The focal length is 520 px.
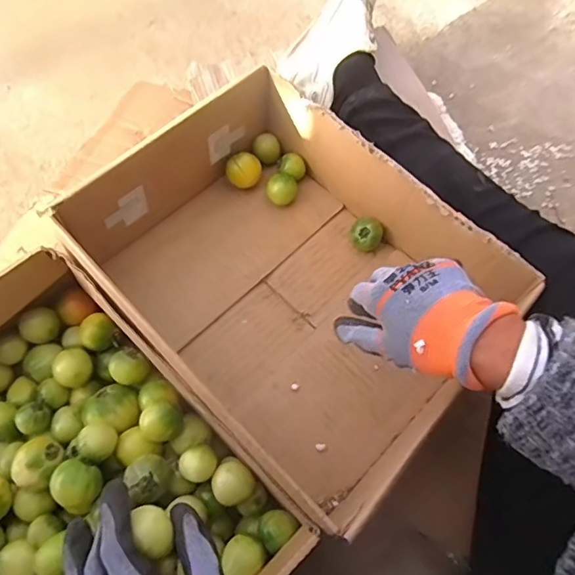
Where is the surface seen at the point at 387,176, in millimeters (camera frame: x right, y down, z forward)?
(96, -106, 496)

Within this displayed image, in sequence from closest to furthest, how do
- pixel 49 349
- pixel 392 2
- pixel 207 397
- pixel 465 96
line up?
pixel 207 397 < pixel 49 349 < pixel 465 96 < pixel 392 2

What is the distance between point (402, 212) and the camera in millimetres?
519

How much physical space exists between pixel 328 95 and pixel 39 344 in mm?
430

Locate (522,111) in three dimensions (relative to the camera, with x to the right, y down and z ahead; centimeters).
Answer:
(35.4, -26.5, 78.0)

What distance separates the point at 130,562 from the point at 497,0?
0.991m

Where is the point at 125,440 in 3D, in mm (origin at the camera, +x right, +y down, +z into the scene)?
(-138, 130, 442)

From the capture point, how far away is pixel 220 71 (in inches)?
27.59

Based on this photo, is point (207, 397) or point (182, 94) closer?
point (207, 397)

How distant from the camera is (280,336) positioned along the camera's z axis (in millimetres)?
529

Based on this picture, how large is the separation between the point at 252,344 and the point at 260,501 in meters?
0.157

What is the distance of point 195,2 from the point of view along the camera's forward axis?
89.3 centimetres

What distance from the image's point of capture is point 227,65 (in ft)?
2.311

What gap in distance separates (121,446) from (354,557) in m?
0.246

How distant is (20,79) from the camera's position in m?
0.826

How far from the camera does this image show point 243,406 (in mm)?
491

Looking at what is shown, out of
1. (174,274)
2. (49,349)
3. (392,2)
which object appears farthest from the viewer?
(392,2)

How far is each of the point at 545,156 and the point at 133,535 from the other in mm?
715

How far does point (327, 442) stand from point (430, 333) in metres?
0.191

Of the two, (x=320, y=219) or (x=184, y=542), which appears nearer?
(x=184, y=542)

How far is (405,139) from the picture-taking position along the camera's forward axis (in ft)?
1.794

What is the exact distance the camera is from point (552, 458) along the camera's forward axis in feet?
1.055

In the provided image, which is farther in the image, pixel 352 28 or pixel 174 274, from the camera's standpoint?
pixel 352 28
